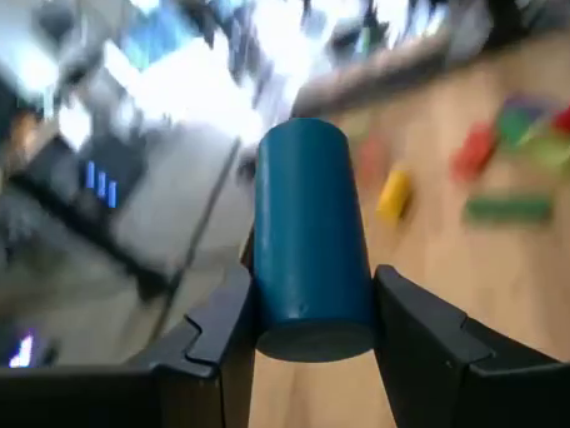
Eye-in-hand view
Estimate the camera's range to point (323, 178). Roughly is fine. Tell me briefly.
Estimated at 103 millimetres.
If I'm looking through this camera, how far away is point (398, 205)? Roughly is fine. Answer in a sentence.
It's about 477 millimetres away.
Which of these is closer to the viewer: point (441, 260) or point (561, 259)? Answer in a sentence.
I'd say point (561, 259).
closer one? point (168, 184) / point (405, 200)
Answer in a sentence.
The closer one is point (405, 200).
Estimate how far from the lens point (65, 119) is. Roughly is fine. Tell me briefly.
Close to 2946 millimetres.
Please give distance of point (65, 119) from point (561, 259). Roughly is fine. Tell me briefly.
~3283 millimetres
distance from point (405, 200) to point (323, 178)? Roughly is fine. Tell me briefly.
roughly 409 millimetres
